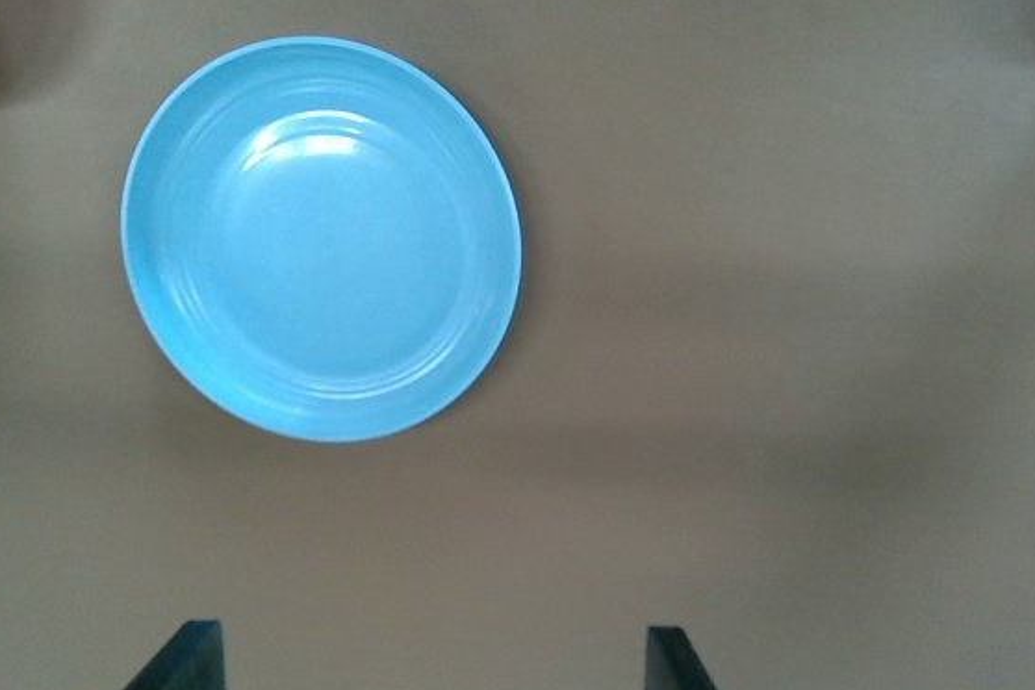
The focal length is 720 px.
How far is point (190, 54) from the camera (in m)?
0.351
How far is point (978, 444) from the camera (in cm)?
40.2
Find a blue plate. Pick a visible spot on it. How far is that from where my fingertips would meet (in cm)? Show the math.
Where the fingertips would meet: at (441, 642), depth ≈ 16.4 cm
Blue plate: at (321, 238), depth ≈ 37.1 cm
Forward = object depth − fingertip depth = 37.1 − 16.4 = 20.7 cm
Right of the fingertips ≈ -7.6 cm
Down from the fingertips ≈ -13.4 cm
Straight-line distance = √(forward² + right² + down²) = √(20.7² + (-7.6)² + (-13.4)²) = 25.8 cm
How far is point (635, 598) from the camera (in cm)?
43.6
